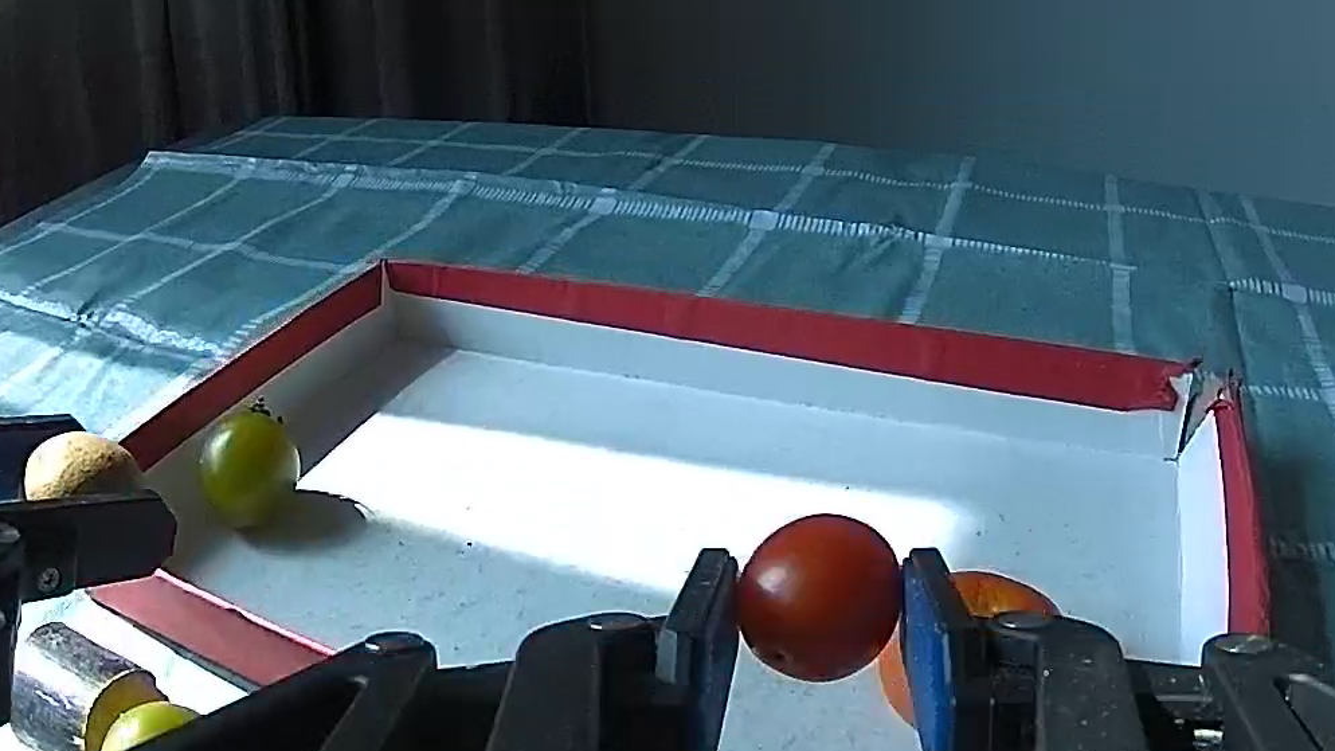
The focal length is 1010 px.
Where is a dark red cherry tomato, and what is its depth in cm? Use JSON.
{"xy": [819, 597], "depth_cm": 12.2}
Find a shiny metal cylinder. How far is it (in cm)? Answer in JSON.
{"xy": [57, 688], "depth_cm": 17.1}
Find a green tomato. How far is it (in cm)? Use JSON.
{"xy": [249, 466], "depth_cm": 26.6}
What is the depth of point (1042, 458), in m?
0.327
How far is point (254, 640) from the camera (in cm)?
20.3
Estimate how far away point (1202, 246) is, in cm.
51.5
